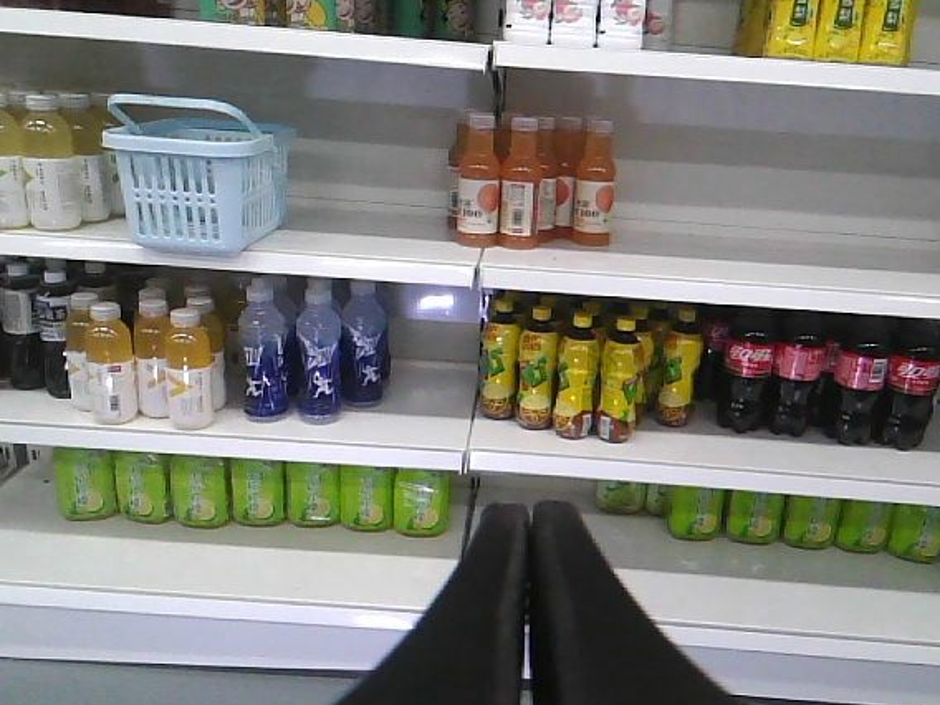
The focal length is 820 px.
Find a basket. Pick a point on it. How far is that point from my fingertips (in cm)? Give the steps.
Where the fingertips would meet: at (526, 562), depth ≈ 12.0 cm
Basket: at (187, 192), depth ≈ 108.5 cm
Ahead = object depth − fingertip depth = 108.5 − 12.0 = 96.5 cm
Right of the fingertips ≈ -44.4 cm
Down from the fingertips ≈ -24.7 cm
Straight-line distance = √(ahead² + right² + down²) = √(96.5² + (-44.4)² + (-24.7)²) = 109.1 cm
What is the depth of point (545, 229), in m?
1.331
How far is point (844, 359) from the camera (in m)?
1.172
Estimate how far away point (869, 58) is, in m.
1.143
